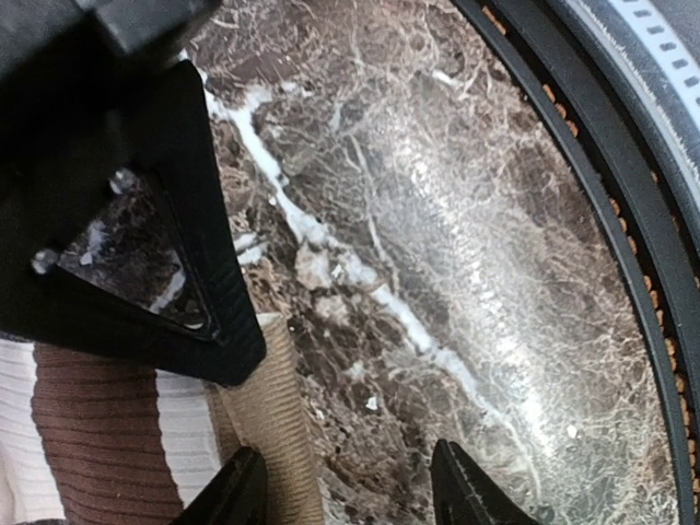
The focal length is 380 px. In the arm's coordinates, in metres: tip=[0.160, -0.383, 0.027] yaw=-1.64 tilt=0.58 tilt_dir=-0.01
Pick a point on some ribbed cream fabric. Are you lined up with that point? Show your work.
Ribbed cream fabric: at (266, 412)
Where the gripper would land: (351, 446)
Gap right in the picture ≈ -0.025 m
Gap up in the picture ≈ 0.012 m
Picture right, in the arm's axes = (cos(yaw), sin(yaw)) = (cos(-1.64), sin(-1.64)) = (-0.069, -0.998)
Picture up, in the arm's axes = (-sin(yaw), cos(yaw)) = (0.998, -0.069)
Move = gap right × picture right + gap up × picture up = -0.025 × (-0.069, -0.998) + 0.012 × (0.998, -0.069) = (0.014, 0.024) m
New position = tip + move = (0.160, -0.383) + (0.014, 0.024) = (0.174, -0.359) m
Distance to move = √(0.014² + 0.024²) = 0.028 m
Lined up (within 0.02 m)? 0.028 ≥ 0.02, so no
